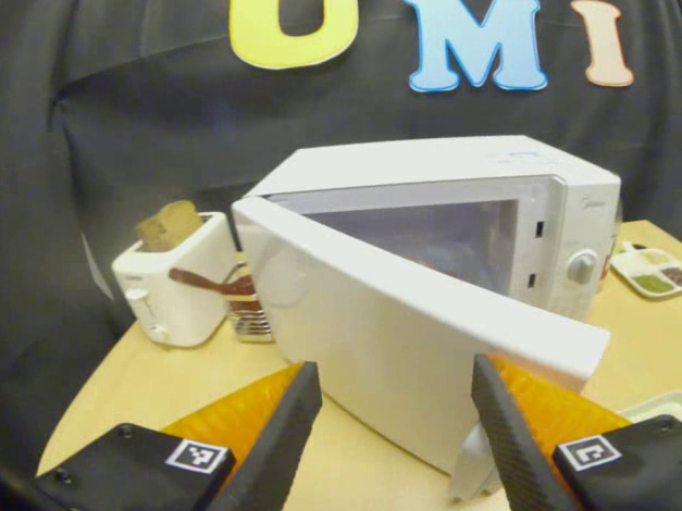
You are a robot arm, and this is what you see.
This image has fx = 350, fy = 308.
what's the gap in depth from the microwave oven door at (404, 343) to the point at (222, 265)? 0.446 metres
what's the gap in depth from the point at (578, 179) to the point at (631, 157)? 0.399 metres
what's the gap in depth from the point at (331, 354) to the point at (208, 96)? 0.393 metres
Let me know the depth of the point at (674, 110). 0.586 metres
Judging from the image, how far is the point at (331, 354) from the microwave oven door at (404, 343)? 0.124 metres
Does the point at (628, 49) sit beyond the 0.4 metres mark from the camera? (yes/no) yes
